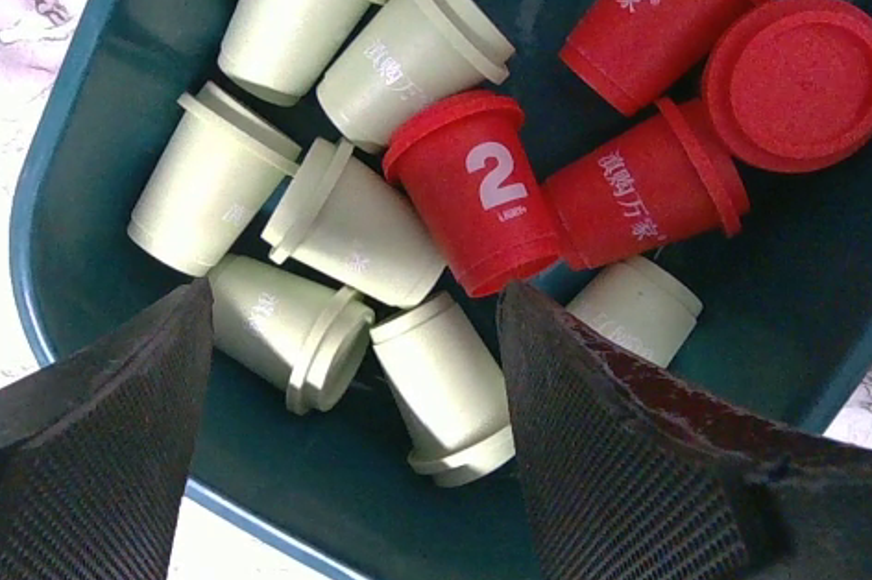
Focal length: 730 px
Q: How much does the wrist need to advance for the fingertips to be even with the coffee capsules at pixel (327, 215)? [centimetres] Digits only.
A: 3.2
